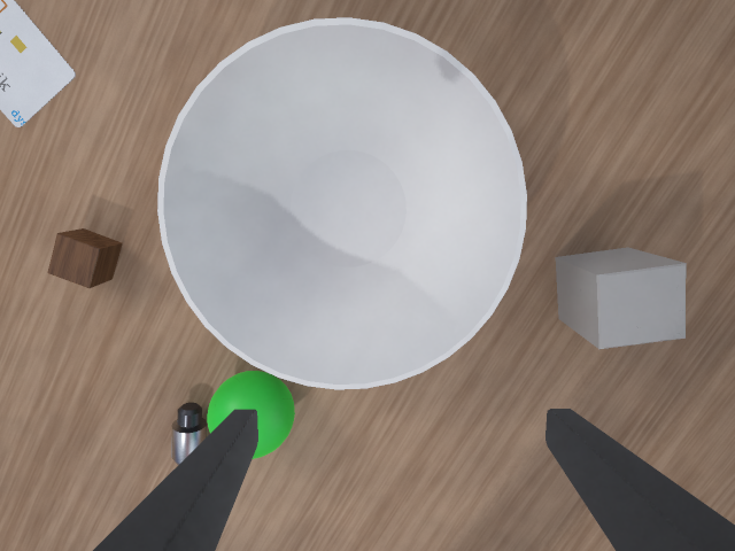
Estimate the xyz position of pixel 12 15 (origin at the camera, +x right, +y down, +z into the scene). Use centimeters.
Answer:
(-21.8, -16.0, 27.8)

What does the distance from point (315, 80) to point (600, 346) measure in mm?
222

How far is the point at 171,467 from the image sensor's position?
0.345m

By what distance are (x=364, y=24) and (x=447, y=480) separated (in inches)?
12.28

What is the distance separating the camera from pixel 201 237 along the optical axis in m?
0.261

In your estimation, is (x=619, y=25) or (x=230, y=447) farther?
(x=619, y=25)

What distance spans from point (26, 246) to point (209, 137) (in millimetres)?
169

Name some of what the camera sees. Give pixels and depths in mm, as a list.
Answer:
- block [621, 296]: 254 mm
- ball [261, 398]: 283 mm
- plug [187, 431]: 316 mm
- cube [84, 257]: 283 mm
- bowl [342, 203]: 298 mm

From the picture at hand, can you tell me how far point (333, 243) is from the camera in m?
0.304

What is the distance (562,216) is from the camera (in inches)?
11.94

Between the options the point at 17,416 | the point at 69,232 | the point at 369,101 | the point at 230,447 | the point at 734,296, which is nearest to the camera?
the point at 230,447

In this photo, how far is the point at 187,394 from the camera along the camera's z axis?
1.091 ft

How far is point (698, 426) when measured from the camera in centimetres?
33.6

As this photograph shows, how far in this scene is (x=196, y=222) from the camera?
258 mm

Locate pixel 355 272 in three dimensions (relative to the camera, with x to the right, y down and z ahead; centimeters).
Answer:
(-0.8, -0.2, 30.7)

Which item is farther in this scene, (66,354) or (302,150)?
(66,354)

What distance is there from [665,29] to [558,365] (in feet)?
0.742

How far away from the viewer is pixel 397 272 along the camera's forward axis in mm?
303
